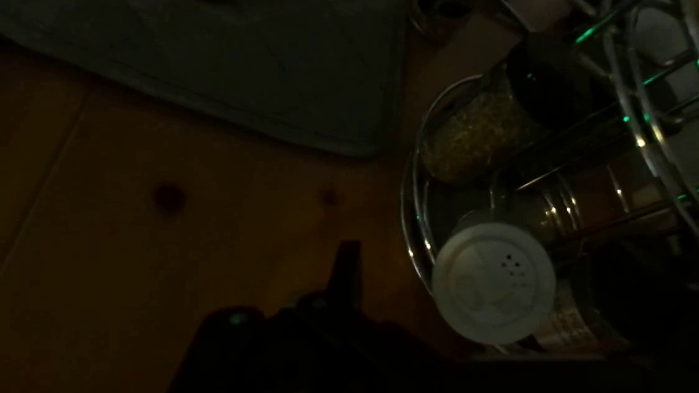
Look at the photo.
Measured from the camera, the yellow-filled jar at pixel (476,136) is 215 mm away.
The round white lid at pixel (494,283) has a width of 47 mm.
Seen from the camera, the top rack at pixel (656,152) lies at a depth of 142 mm.
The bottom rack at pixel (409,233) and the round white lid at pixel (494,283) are 73 mm apart.
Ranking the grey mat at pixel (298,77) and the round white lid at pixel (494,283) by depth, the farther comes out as the grey mat.
